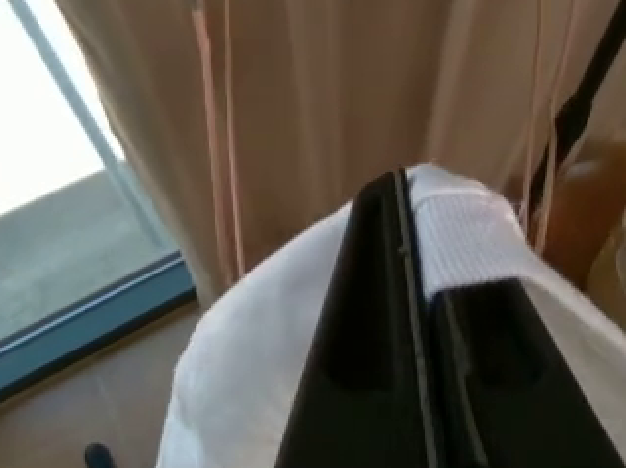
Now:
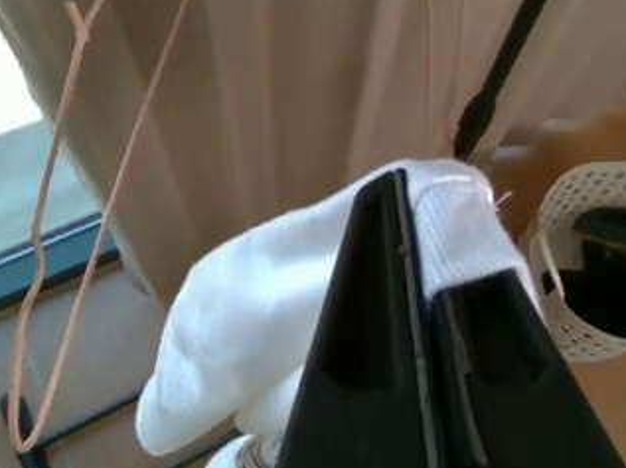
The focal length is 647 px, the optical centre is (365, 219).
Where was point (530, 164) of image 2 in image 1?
[603, 175]
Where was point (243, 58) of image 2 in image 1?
[321, 79]
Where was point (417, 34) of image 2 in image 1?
[487, 45]
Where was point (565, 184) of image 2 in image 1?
out of view
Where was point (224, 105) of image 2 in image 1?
[302, 130]
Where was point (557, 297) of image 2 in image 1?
out of view
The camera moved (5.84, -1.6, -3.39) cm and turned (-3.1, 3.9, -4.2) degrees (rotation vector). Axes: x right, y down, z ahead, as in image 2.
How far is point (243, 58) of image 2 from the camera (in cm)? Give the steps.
Same point in image 1: (321, 79)
Lens distortion: small
Without the rotation = (321, 79) rotated by (3.1, -3.9, 4.2) degrees = (288, 36)
Disparity in x = 288 − 243 = 45 px
Pixels from centre = 288 − 365 = -77 px
Depth = (focal length × move right − pixels from centre × move ahead) / disparity = (647 × 5.84 − (-77) × (-3.39)) / 45 = (3778.48 − 261.03) / 45 = 3517.45 / 45 = 78.2 cm
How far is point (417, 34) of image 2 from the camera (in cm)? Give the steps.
Same point in image 1: (487, 45)
Lens distortion: small
Without the rotation = (487, 45) rotated by (3.1, -3.9, 4.2) degrees = (457, 17)
Disparity in x = 457 − 417 = 40 px
Pixels from centre = 457 − 365 = 92 px
Depth = (focal length × move right − pixels from centre × move ahead) / disparity = (647 × 5.84 − 92 × (-3.39)) / 40 = (3778.48 − (-311.88)) / 40 = 4090.36 / 40 = 102.3 cm
